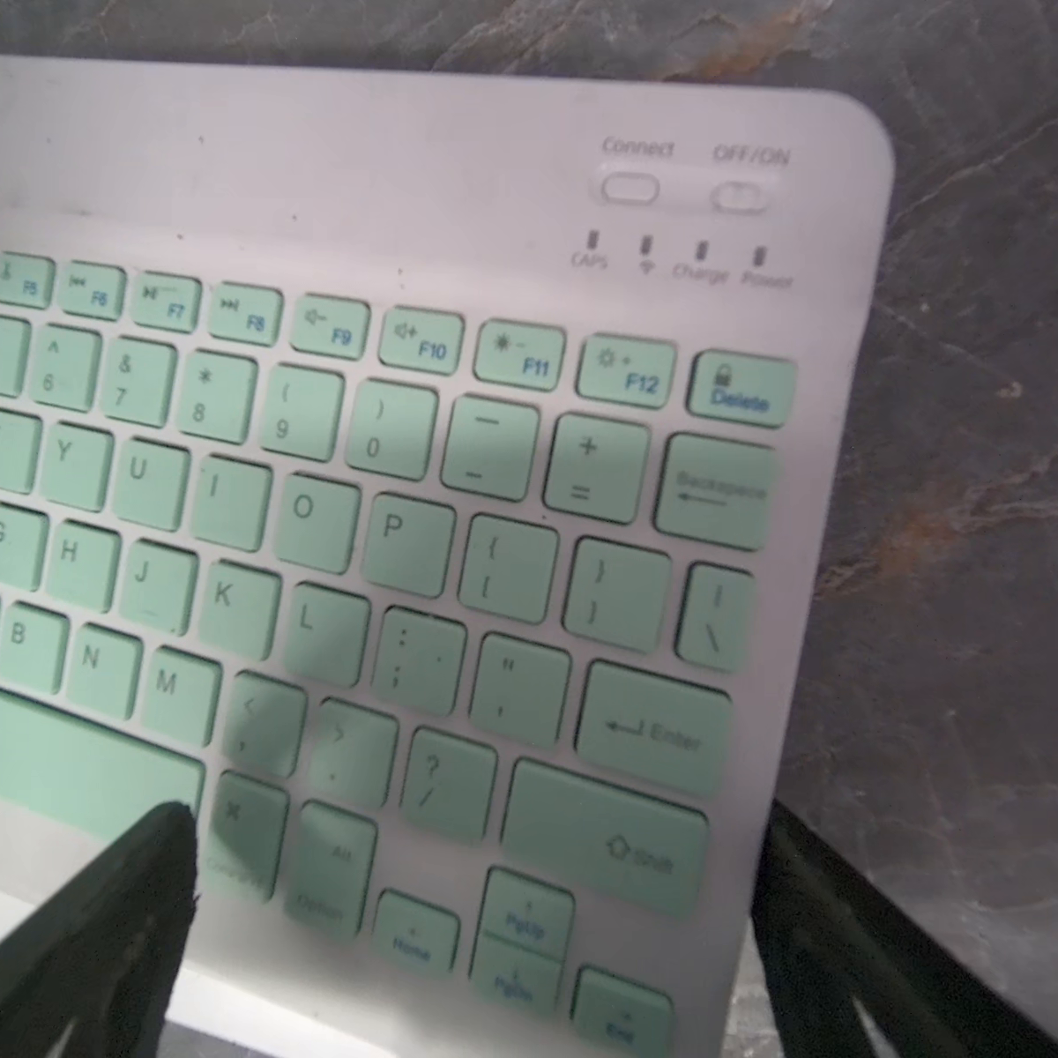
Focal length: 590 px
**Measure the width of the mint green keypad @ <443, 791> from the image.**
1.5 centimeters

